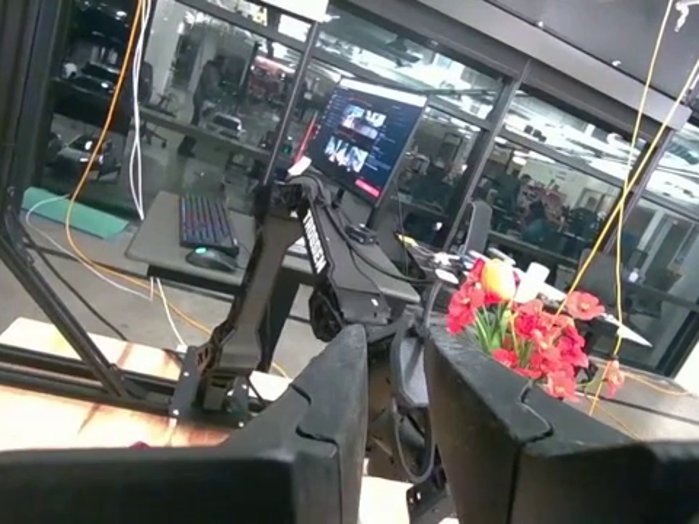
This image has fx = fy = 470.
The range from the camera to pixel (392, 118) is 4.2 feet.
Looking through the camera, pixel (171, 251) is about 4.0 feet away.
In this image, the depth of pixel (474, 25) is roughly 10.9 feet.
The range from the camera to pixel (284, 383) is 3.1 feet.
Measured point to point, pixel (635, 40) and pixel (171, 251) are 12.4 feet apart.
